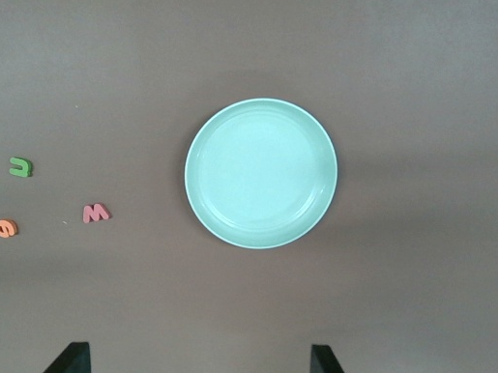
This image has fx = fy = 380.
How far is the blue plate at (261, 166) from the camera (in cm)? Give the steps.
Actual span ≈ 19.7 cm
Opposite edges: (206, 227), (314, 119)
Span in the image = √((314 − 206)² + (227 − 119)²) = 153 px
Distance from the camera = focal length × actual span ÷ span in the image = 380 × 19.7 ÷ 153 = 48.9 cm
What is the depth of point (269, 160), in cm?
49.9
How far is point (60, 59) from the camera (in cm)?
45.8
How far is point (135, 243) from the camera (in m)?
0.54
